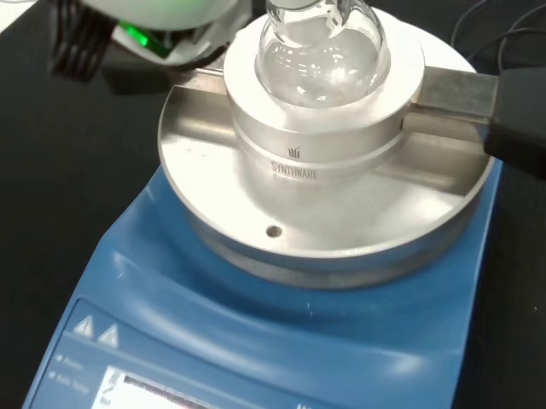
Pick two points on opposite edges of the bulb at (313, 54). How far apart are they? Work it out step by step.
Physical size ≈ 4.9 cm
Edge pixels: (258, 54), (388, 54)
Apparent size = 388 − 258 = 130 px
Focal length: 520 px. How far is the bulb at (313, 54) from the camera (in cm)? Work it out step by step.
Distance from the camera = focal length × physical size ÷ apparent size = 520 × 4.9 ÷ 130 = 19.6 cm
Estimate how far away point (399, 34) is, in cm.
20.8
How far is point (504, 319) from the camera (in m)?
0.262
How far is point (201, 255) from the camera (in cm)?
22.6
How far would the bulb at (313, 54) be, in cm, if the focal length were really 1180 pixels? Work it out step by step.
Distance from the camera = focal length × physical size ÷ apparent size = 1180 × 4.9 ÷ 130 = 44.5 cm
